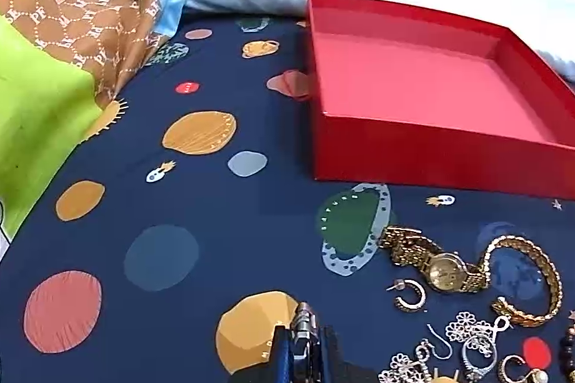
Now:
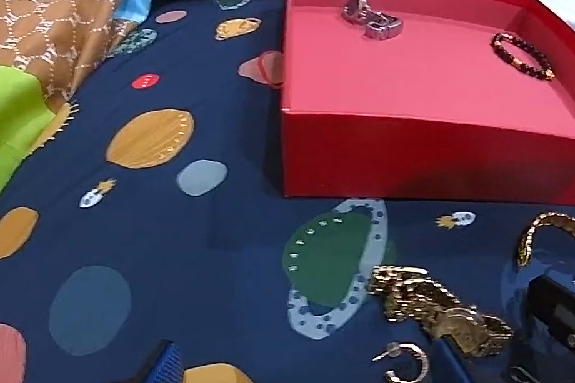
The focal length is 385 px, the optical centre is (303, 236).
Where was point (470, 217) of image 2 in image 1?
[451, 199]
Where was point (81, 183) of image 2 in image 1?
[142, 163]
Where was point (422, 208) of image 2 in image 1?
[416, 191]
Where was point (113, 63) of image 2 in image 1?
[152, 70]
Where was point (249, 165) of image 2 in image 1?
[284, 156]
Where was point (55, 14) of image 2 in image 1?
[103, 22]
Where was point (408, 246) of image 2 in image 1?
[405, 216]
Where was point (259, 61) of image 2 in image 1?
[283, 78]
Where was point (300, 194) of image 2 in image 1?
[326, 178]
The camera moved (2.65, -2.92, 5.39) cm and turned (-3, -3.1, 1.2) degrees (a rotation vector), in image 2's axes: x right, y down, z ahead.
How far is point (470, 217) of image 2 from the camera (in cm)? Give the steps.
In image 1: (451, 199)
Lens distortion: too large to triangulate
Depth by eye ≈ 17.3 cm
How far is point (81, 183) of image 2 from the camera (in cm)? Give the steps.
In image 1: (142, 163)
Lens distortion: too large to triangulate
Depth by eye ≈ 18.3 cm
